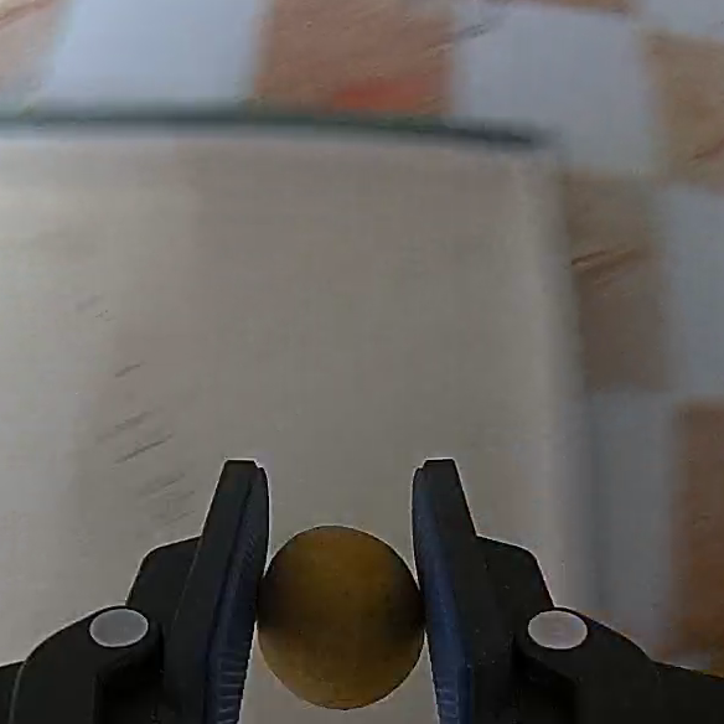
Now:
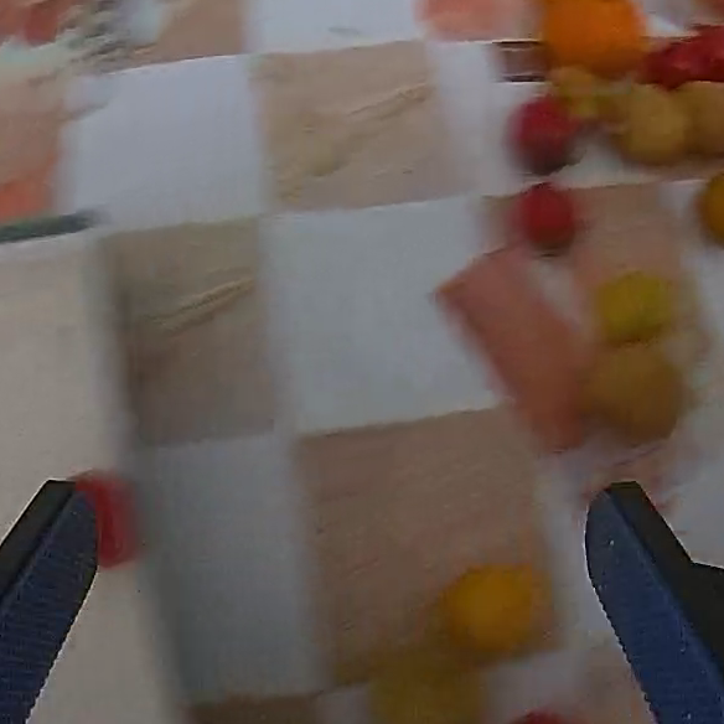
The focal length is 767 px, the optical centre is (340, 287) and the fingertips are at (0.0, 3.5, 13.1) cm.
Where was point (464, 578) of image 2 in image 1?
out of view
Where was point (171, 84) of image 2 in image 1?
[559, 30]
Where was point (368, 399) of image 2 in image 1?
out of view
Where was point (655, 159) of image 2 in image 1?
out of view
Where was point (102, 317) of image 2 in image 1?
[552, 243]
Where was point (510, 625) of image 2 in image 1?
out of view
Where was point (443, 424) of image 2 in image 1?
out of view
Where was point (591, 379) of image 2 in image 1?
out of view
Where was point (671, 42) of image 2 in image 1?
out of view
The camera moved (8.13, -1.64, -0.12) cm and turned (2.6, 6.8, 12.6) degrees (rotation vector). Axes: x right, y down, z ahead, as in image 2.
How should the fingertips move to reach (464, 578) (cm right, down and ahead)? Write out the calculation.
Match in image 1: out of view, so can't triangulate
Depth by eye ≈ 16.8 cm
Right of the camera ≈ 2.9 cm
Down from the camera ≈ 6.8 cm
From the fingertips = (right, down, depth) - fingertips = (2.9, 6.8, 16.8) - (0.0, 3.5, 13.1) = (2.9, 3.3, 3.7) cm
Between the fingers? no
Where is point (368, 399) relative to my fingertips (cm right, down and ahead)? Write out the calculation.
Match in image 1: out of view, so can't triangulate
Depth by eye ≈ 19.8 cm
Right of the camera = (x - centre x) · depth / focal length = (368 - 340) · 19.8 / 767 = 0.7 cm
Down from the camera = (y - centre y) · depth / focal length = (399 - 287) · 19.8 / 767 = 2.9 cm
From the fingertips = (right, down, depth) - fingertips = (0.7, 2.9, 19.8) - (0.0, 3.5, 13.1) = (0.7, -0.6, 6.7) cm
Between the fingers? no
